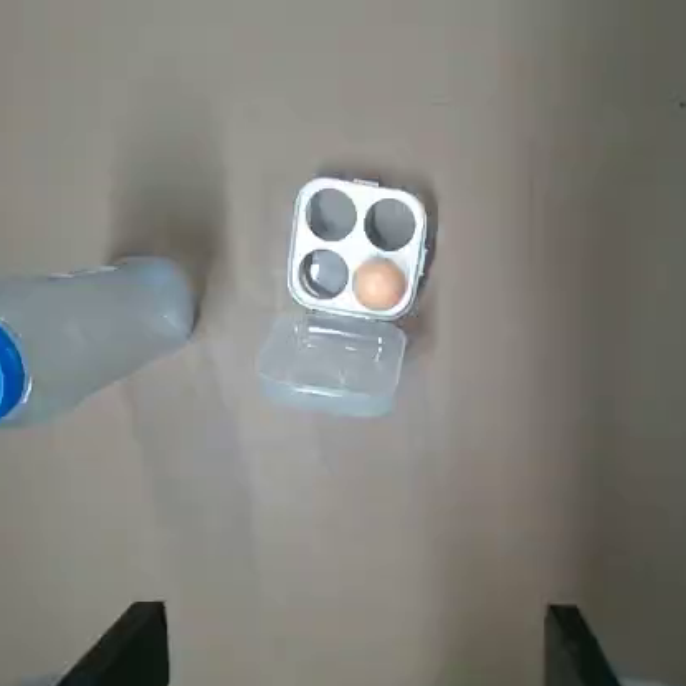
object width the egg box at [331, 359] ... 9.9 cm.
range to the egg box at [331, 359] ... 47.6 cm.
